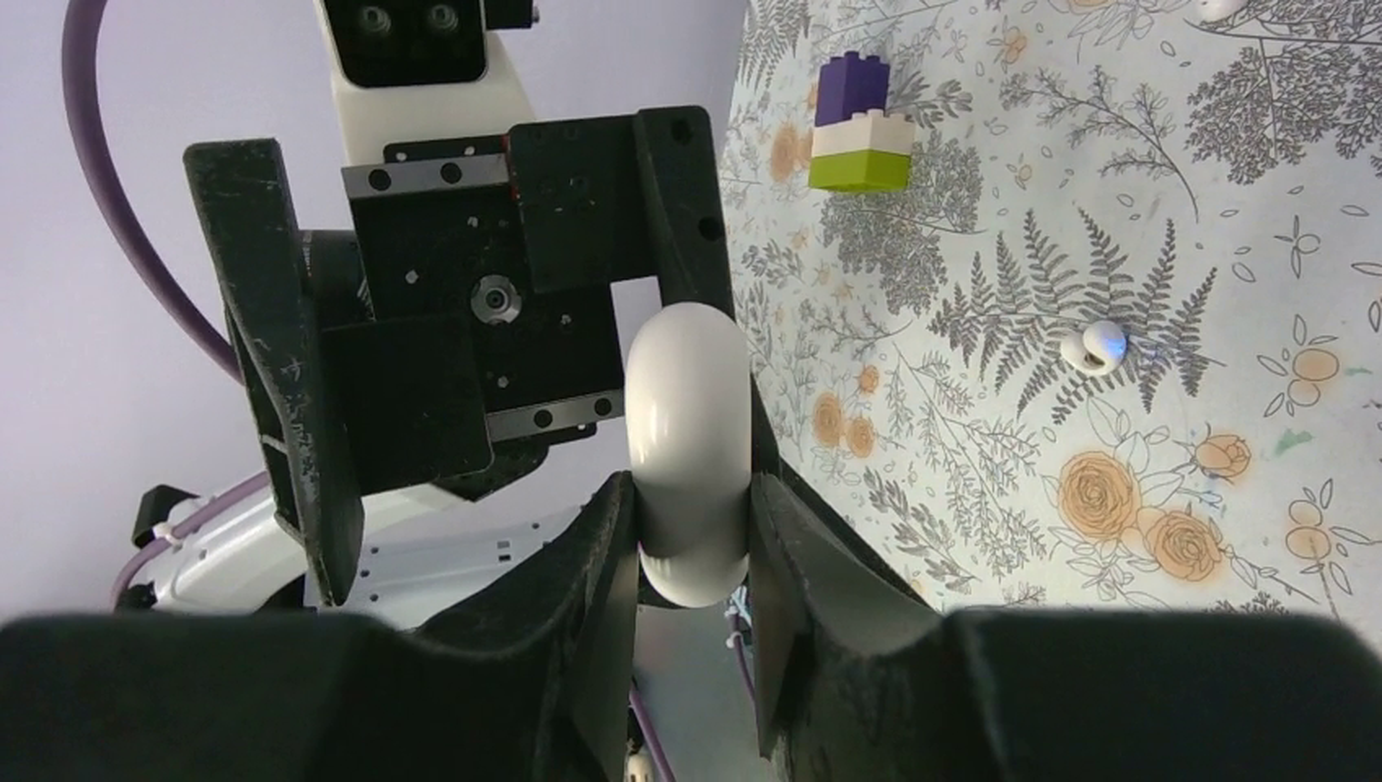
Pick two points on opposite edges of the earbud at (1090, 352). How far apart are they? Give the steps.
Physical size ≈ 2.5 cm
Endpoints: (1069, 362), (1125, 338)
Size in the image = sqrt((1125 - 1069)^2 + (362 - 338)^2) = 61 px
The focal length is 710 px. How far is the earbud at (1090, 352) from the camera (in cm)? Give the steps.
Depth = focal length * physical size / size in the image = 710 * 2.5 / 61 = 29.1 cm
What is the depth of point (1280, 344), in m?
0.25
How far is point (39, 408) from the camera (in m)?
0.63
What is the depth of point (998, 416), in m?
0.36
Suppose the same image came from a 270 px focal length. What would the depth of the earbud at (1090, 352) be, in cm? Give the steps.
Depth = focal length * physical size / size in the image = 270 * 2.5 / 61 = 11.1 cm
